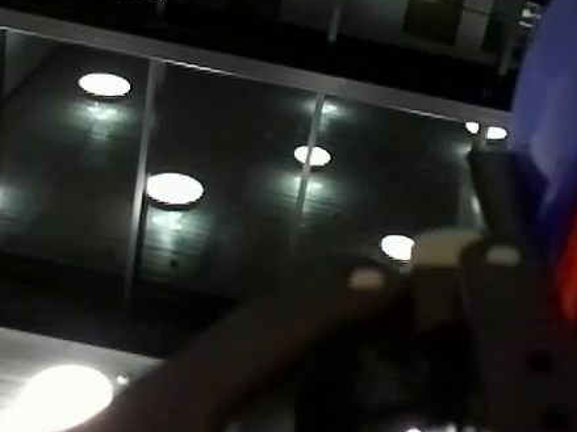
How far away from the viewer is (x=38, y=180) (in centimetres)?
635.5

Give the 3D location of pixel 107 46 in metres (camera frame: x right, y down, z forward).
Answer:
(-1.075, -1.018, 5.768)

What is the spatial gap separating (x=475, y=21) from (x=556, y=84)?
19.941 feet

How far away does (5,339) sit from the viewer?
20.095 feet

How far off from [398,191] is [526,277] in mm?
6261

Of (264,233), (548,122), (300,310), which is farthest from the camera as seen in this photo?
(264,233)

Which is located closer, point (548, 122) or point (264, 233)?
point (548, 122)

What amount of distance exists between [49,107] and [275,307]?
6.29 m

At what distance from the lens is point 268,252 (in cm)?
650.5

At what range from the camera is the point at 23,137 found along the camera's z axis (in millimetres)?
6249

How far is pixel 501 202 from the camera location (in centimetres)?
14.5

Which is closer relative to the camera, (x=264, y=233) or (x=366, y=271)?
(x=366, y=271)

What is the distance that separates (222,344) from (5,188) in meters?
6.52

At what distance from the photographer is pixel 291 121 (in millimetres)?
6193

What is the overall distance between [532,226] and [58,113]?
20.595ft

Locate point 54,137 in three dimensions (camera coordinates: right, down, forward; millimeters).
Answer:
(-1482, -514, 6252)

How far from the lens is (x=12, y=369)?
234.73 inches

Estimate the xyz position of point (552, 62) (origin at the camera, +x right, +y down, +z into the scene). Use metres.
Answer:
(0.040, -0.023, 0.142)

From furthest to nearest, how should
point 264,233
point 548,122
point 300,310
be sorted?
point 264,233
point 548,122
point 300,310

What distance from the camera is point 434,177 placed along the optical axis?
630.3 cm

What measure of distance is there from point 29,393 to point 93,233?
113.1 cm

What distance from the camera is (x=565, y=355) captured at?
0.10 m
